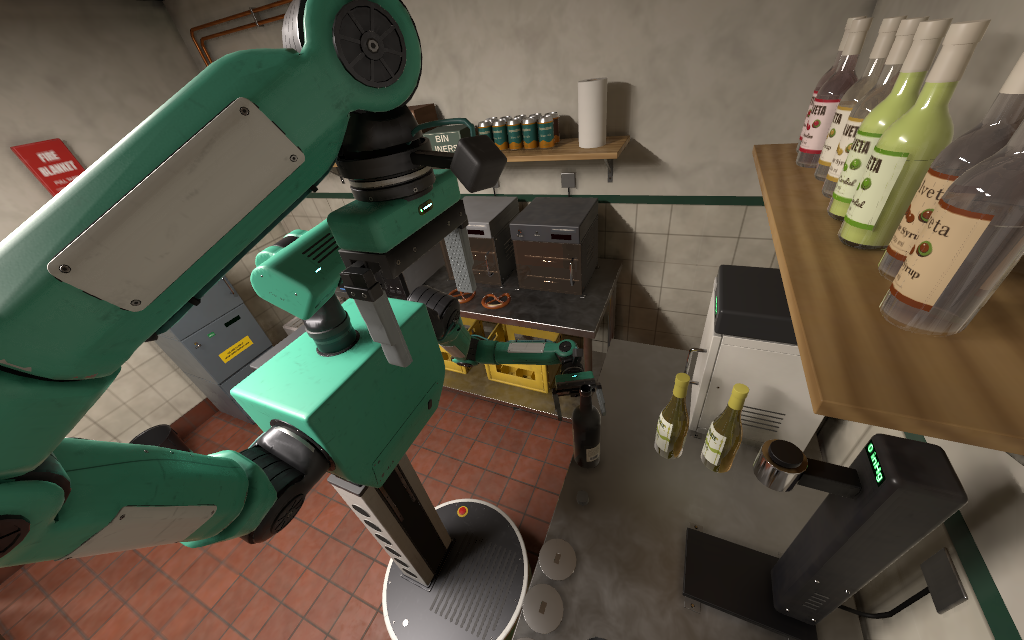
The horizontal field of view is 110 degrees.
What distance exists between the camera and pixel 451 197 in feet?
1.031

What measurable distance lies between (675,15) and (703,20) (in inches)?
3.84

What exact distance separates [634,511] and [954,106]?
1.054m

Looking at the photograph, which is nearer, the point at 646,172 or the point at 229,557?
the point at 646,172

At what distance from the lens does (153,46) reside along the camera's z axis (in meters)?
2.122

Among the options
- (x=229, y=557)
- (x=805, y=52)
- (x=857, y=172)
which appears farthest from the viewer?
(x=229, y=557)

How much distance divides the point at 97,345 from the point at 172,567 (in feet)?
8.371

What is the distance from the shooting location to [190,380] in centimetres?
252.9

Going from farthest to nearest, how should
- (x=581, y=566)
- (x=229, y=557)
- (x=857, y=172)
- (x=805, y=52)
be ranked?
1. (x=229, y=557)
2. (x=805, y=52)
3. (x=581, y=566)
4. (x=857, y=172)

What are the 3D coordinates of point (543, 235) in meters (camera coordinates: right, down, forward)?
(0.137, -0.367, 1.579)

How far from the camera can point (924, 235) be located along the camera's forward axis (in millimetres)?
381

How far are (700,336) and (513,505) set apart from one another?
1.358 metres

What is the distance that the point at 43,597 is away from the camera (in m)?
1.813

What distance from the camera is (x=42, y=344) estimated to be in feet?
0.603

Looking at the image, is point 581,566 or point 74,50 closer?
point 581,566

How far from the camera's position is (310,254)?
0.541 m

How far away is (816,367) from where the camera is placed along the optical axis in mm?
393

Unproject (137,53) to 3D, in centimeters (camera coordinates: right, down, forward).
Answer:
(-213.0, -151.6, 206.7)

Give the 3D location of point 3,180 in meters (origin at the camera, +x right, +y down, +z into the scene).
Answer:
(-2.415, -0.663, 1.726)

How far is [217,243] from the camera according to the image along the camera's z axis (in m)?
0.212

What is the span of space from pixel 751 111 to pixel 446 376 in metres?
2.002

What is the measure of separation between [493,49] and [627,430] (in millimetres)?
1649

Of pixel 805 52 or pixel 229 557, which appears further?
pixel 229 557
